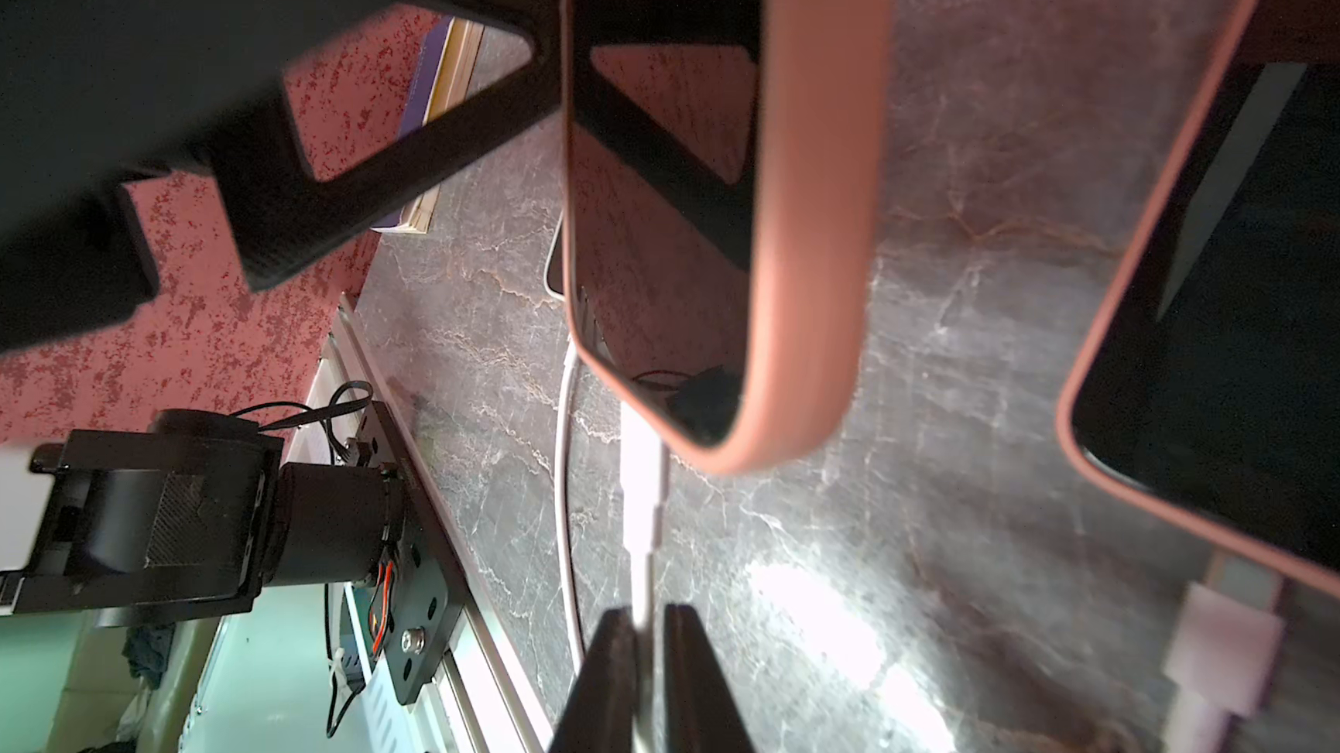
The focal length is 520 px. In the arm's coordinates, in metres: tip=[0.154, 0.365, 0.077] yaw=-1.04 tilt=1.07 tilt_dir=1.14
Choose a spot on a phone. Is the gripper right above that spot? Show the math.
Phone: at (1225, 410)
Spot straight below the gripper: (824, 611)
Offset right in the image ~ 0.082 m
Offset up in the image ~ 0.037 m
Image right, in the arm's axes = (cos(yaw), sin(yaw)) = (cos(-1.04), sin(-1.04)) = (0.506, -0.862)
Image up, in the arm's axes = (-sin(yaw), cos(yaw)) = (0.862, 0.506)
Move = offset right * image right + offset up * image up = 0.082 * (0.506, -0.862) + 0.037 * (0.862, 0.506) = (0.073, -0.052) m
New position = tip + move = (0.154, 0.365) + (0.073, -0.052) = (0.227, 0.313) m
Distance to move = sqrt(0.073**2 + (-0.052)**2) = 0.090 m
Lined up (within 0.02 m)? 0.090 >= 0.02, so no
